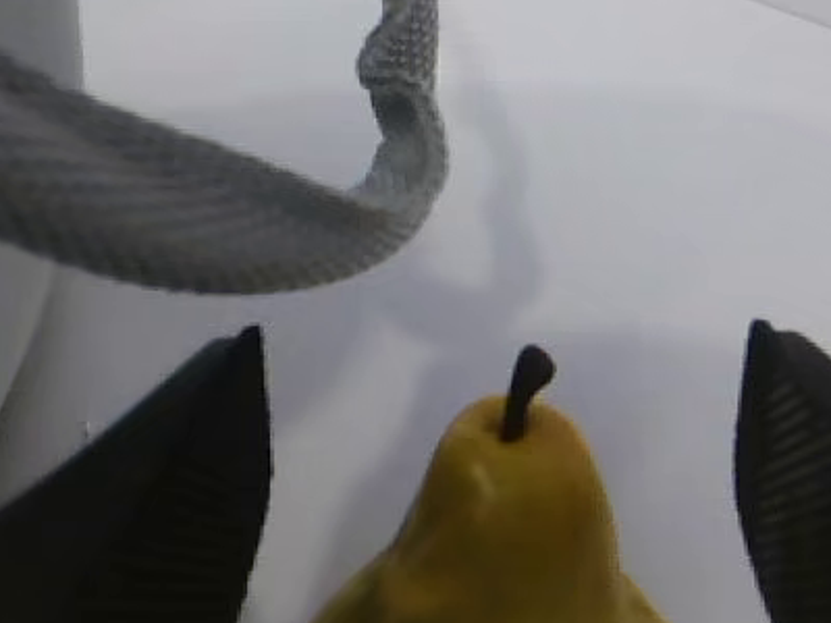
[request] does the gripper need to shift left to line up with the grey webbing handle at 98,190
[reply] yes
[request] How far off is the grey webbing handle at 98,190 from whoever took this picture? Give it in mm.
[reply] 87
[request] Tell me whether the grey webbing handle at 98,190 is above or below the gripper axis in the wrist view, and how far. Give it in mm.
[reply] up by 37
